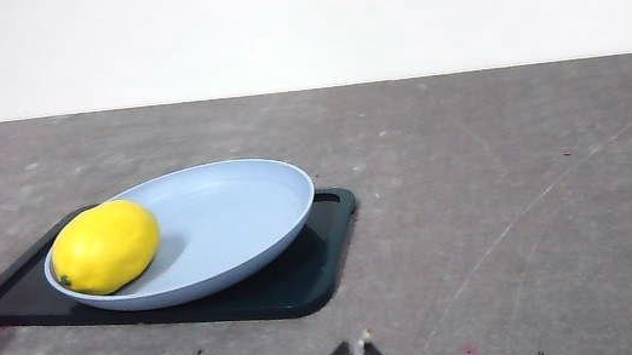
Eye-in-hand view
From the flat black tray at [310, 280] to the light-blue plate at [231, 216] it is 11.5 cm.
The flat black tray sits 36.9 cm from the camera.
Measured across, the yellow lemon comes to 7.5 cm.
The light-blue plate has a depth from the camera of 44.5 cm.
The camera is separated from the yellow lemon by 35.5 cm.
